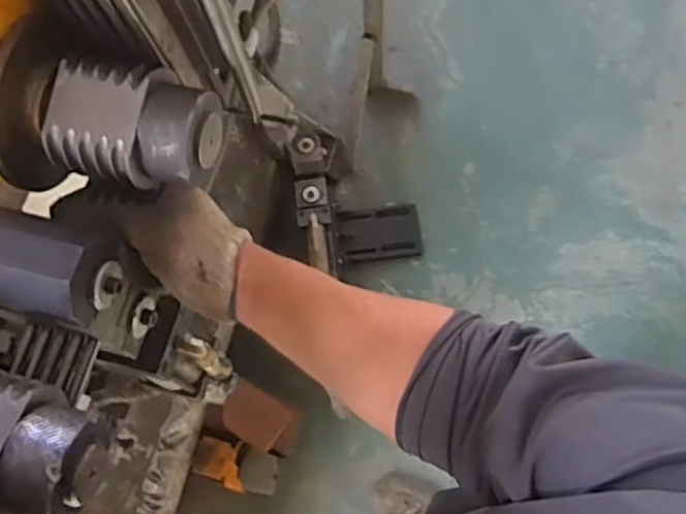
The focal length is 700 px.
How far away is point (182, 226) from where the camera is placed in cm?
49.7

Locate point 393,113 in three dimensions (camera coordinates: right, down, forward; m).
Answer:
(0.129, -0.372, 1.806)

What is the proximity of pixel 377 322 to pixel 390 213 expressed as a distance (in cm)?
120.3

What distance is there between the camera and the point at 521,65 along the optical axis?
183.5cm

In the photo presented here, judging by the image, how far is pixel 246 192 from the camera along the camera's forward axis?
1502mm

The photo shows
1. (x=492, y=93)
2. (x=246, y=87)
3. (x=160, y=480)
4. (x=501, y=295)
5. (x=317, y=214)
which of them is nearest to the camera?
(x=246, y=87)

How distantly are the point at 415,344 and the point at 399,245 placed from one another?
1.22 metres

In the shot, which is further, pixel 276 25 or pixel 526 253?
pixel 276 25

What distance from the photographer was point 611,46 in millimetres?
1858

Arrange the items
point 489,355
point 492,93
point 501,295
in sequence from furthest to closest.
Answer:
point 492,93, point 501,295, point 489,355

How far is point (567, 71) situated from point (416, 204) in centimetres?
54.8

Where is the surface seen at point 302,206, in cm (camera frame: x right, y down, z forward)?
(-8.6, -10.6, 147.3)

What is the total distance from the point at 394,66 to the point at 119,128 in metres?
1.46

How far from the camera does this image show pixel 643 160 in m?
1.71

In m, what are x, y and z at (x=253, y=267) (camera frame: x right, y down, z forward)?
(-0.066, 0.008, 0.513)

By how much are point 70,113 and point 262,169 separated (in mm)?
1072

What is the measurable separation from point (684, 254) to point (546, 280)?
0.33 m

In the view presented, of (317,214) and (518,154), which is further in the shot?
(518,154)

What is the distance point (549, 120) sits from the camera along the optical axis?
69.78 inches

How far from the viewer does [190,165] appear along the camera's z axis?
1.579 feet

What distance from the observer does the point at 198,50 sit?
1.686 feet

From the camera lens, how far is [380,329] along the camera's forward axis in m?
0.49

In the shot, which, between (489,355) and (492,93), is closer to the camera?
(489,355)
